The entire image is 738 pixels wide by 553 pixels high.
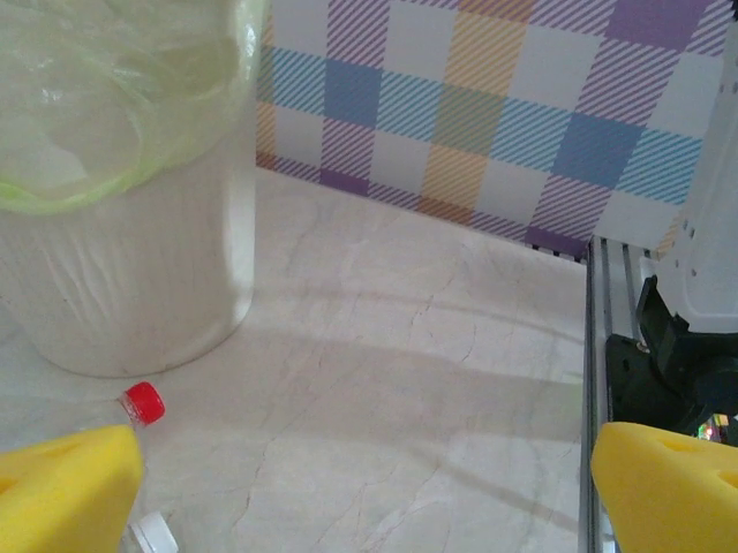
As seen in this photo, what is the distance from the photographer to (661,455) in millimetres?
74

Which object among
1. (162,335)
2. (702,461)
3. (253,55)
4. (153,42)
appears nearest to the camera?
(702,461)

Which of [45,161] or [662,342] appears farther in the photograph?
[662,342]

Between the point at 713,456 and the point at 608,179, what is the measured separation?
626mm

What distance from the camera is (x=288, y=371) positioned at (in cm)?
42.3

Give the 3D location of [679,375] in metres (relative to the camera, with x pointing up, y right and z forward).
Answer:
(-0.073, 0.237, 0.335)

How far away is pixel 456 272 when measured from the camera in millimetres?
563

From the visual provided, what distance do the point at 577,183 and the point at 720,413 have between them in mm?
373

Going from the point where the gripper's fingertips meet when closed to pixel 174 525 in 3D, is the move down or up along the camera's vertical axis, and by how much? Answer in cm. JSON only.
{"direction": "down", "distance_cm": 13.8}

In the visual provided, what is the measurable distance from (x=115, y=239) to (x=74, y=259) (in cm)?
3.1

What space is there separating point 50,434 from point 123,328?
0.103m

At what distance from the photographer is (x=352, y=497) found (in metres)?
0.341

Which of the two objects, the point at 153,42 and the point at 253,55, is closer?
the point at 153,42

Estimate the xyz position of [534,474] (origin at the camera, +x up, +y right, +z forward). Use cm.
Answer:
(-16.1, 14.1, 36.9)

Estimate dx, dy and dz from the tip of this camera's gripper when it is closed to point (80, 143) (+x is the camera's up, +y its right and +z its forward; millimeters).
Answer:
(107, -152, 148)

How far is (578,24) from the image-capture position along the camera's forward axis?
526 mm

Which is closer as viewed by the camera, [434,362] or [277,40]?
[434,362]

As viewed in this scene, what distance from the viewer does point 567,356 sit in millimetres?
472

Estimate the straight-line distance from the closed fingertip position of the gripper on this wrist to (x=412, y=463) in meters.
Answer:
0.299

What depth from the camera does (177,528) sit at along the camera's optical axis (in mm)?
312

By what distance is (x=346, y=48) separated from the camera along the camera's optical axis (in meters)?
0.638

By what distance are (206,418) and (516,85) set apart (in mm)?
538

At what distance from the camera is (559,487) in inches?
14.25

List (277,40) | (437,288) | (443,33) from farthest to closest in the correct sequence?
1. (277,40)
2. (443,33)
3. (437,288)

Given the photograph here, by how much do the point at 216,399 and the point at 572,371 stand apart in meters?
0.347

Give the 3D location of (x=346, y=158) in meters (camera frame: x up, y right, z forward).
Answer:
(0.195, -0.026, 0.739)

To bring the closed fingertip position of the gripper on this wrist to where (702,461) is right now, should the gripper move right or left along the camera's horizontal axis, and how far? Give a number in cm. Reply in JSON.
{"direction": "right", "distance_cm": 5.4}
